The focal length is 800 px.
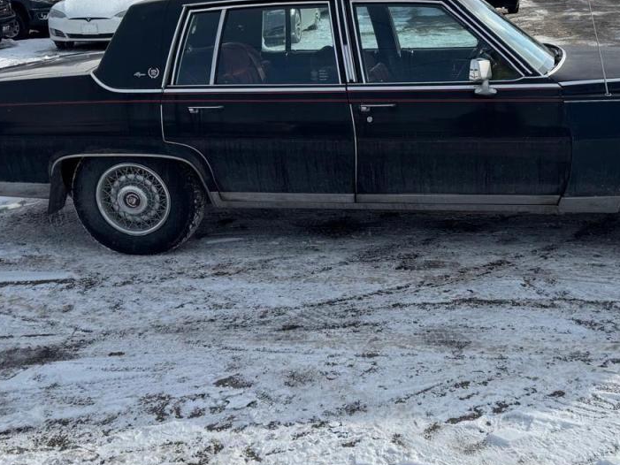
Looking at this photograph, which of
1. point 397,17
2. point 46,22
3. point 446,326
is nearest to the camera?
point 446,326

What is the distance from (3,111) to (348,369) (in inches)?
115

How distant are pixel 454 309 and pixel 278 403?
1196mm

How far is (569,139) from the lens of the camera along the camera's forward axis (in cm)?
439

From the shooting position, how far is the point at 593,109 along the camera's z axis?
434cm

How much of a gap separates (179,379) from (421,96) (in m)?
2.06

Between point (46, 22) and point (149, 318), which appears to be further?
point (46, 22)

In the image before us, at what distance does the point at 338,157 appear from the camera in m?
4.76

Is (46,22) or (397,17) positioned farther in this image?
(46,22)

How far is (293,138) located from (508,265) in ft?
4.90

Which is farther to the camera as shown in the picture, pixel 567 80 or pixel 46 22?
pixel 46 22

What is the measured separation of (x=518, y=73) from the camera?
177 inches

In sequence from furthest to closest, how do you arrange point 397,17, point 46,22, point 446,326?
point 46,22, point 397,17, point 446,326

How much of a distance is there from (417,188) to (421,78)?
2.13 ft

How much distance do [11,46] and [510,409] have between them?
16.5 metres

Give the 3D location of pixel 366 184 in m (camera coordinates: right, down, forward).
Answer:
(0.34, -0.29, 4.77)

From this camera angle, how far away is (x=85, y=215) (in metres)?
5.28

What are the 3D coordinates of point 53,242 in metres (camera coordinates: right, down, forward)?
(-1.72, 0.06, 5.68)

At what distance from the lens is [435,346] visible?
3843 mm

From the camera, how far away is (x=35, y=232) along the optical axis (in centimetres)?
593

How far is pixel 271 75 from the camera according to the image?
4862 mm

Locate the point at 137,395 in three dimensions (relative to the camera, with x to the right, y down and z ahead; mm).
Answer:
(-744, 711, 3642)

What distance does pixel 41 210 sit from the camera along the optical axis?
21.0ft
